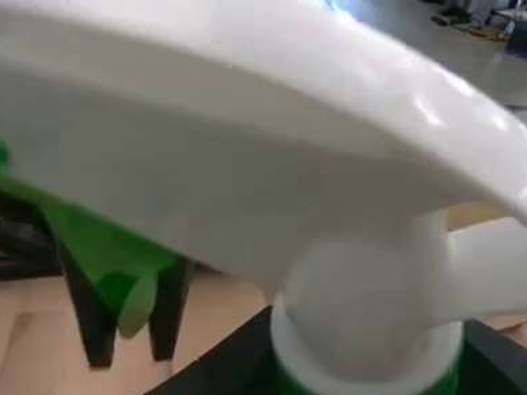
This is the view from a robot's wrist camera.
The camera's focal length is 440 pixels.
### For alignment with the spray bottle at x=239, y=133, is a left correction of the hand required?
yes

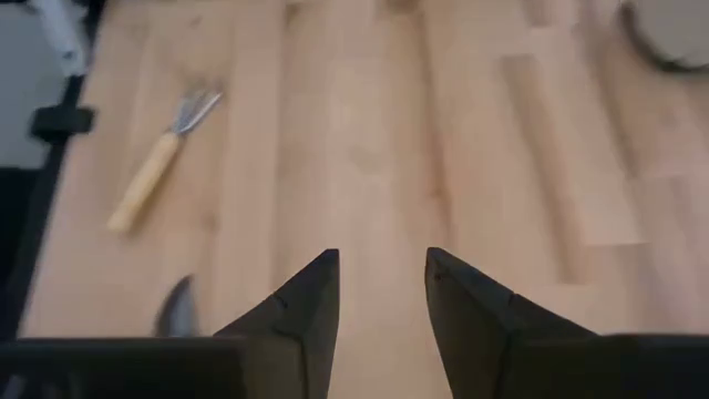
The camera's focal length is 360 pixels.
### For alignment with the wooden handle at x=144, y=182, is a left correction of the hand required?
yes

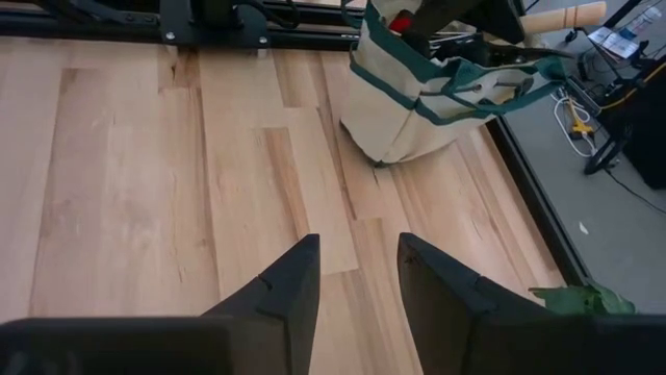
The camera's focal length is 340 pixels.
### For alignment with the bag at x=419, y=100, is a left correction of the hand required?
no

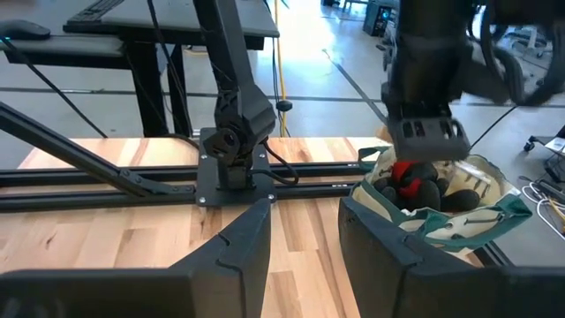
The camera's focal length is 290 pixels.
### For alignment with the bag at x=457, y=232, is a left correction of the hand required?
no

